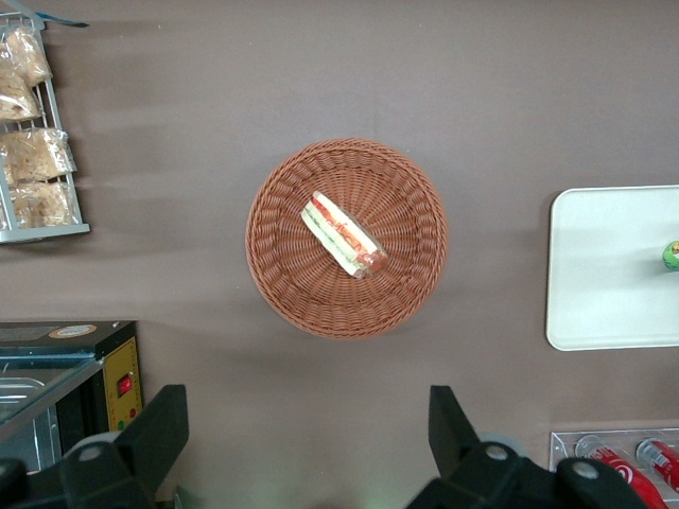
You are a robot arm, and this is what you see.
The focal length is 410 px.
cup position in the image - Not in this picture
